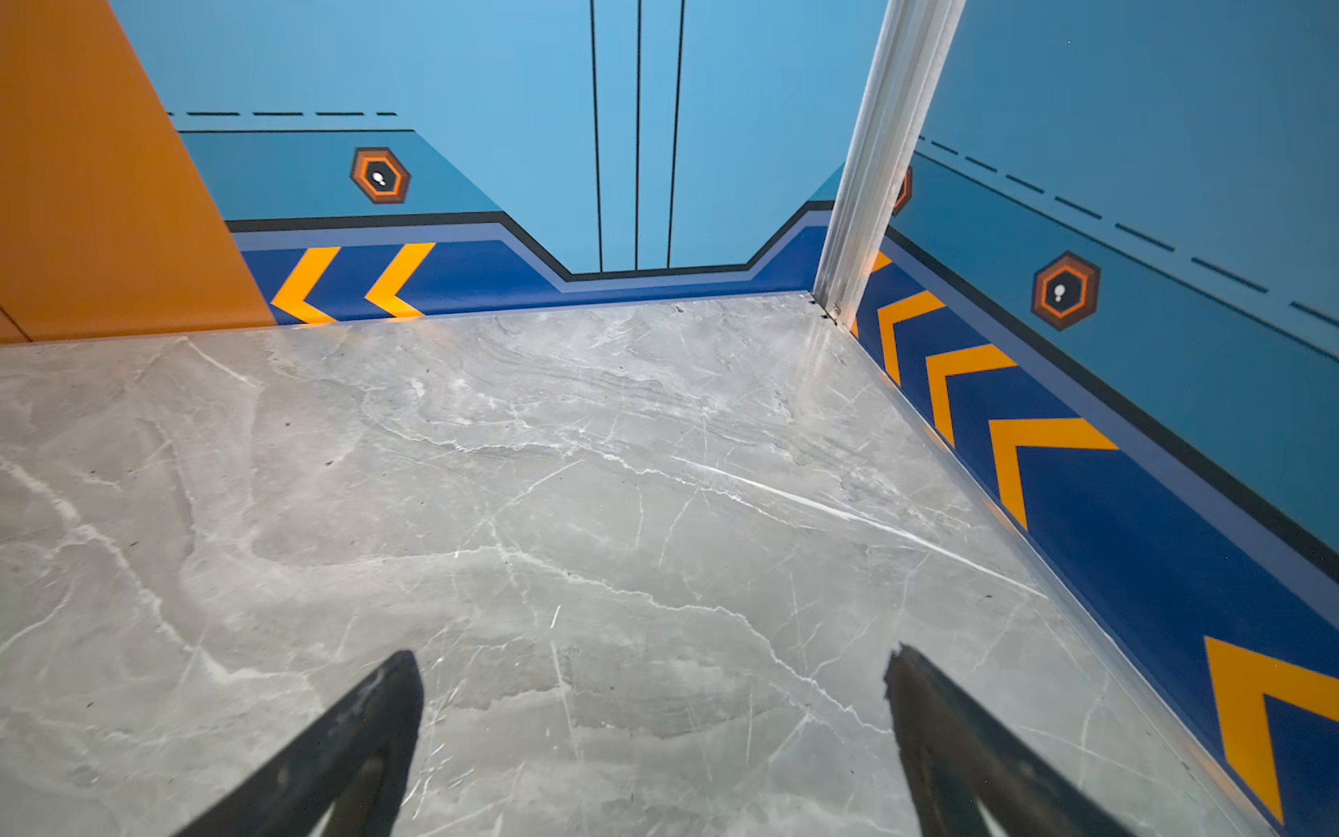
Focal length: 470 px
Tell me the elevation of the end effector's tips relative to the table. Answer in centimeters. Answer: approx. 14.4 centimetres
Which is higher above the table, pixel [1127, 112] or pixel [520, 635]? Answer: pixel [1127, 112]
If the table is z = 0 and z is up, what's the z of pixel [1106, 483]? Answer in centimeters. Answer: approx. 2.3 centimetres
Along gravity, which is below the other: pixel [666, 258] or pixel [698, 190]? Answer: pixel [666, 258]
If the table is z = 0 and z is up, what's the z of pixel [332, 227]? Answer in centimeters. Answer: approx. 6.9 centimetres
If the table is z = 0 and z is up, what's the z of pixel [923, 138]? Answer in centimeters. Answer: approx. 14.5 centimetres
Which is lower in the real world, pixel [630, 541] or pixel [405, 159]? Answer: pixel [630, 541]
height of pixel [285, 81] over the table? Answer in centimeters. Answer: approx. 17.4 centimetres
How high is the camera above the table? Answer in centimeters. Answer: approx. 24.4 centimetres
